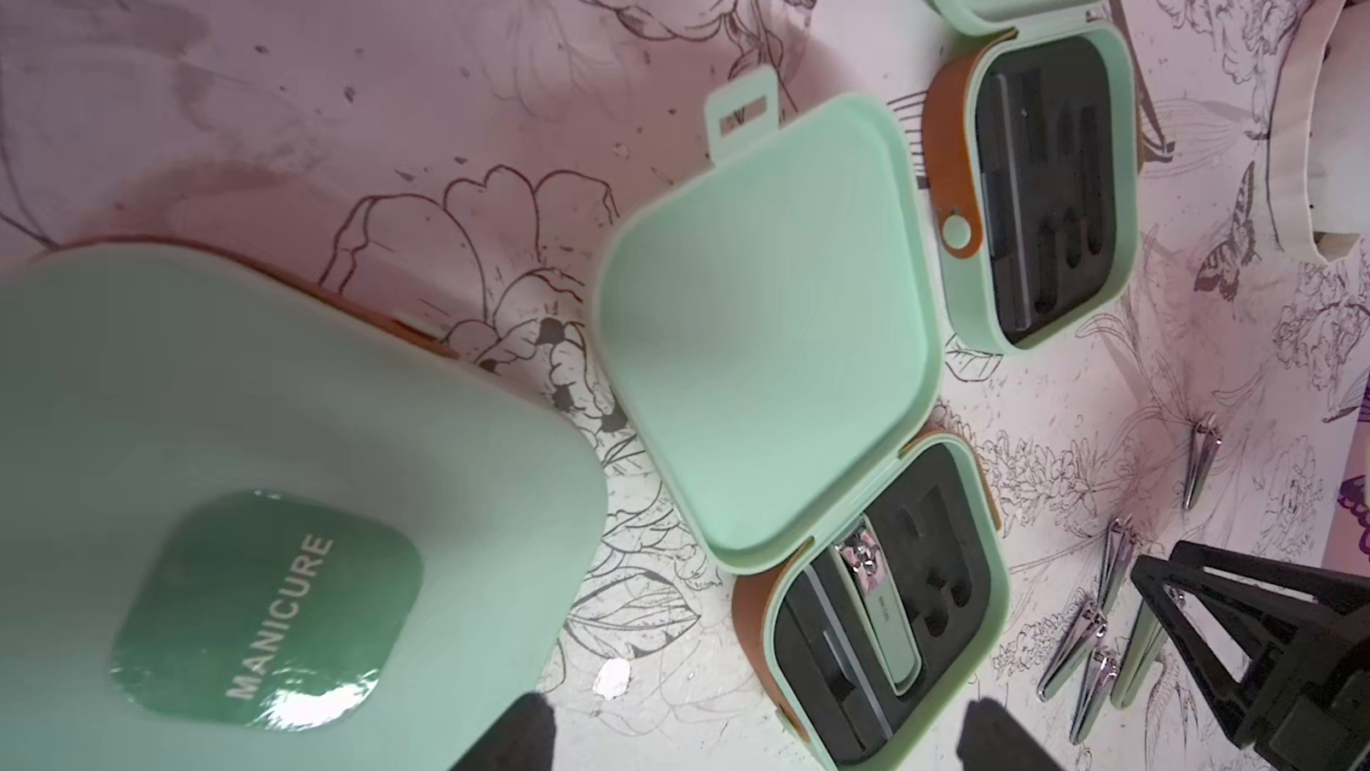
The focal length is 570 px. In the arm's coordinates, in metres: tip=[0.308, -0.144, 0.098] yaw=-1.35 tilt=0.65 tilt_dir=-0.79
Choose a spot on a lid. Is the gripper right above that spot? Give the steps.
Lid: pixel (764, 317)
Going straight down, the gripper lands at: (601, 555)
Gap right in the image ~ 0.042 m
Gap up in the image ~ 0.063 m
Image right, in the arm's axes = (cos(yaw), sin(yaw)) = (cos(-1.35), sin(-1.35)) = (0.219, -0.976)
Image up, in the arm's axes = (-sin(yaw), cos(yaw)) = (0.976, 0.219)
Move = gap right * image right + gap up * image up = 0.042 * (0.219, -0.976) + 0.063 * (0.976, 0.219) = (0.071, -0.027) m
Target = tip + move = (0.308, -0.144) + (0.071, -0.027) = (0.379, -0.171) m
Distance to move = sqrt(0.071**2 + (-0.027)**2) = 0.076 m
Lined up (within 0.02 m)? 0.076 >= 0.02, so no
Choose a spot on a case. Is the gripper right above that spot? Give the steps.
Case: pixel (1031, 107)
Going straight down, the gripper lands at: (601, 555)
Gap right in the image ~ 0.160 m
Gap up in the image ~ 0.136 m
Image right, in the arm's axes = (cos(yaw), sin(yaw)) = (cos(-1.35), sin(-1.35)) = (0.219, -0.976)
Image up, in the arm's axes = (-sin(yaw), cos(yaw)) = (0.976, 0.219)
Move = gap right * image right + gap up * image up = 0.160 * (0.219, -0.976) + 0.136 * (0.976, 0.219) = (0.168, -0.126) m
Target = tip + move = (0.308, -0.144) + (0.168, -0.126) = (0.476, -0.270) m
Distance to move = sqrt(0.168**2 + (-0.126)**2) = 0.210 m
Lined up (within 0.02 m)? 0.210 >= 0.02, so no
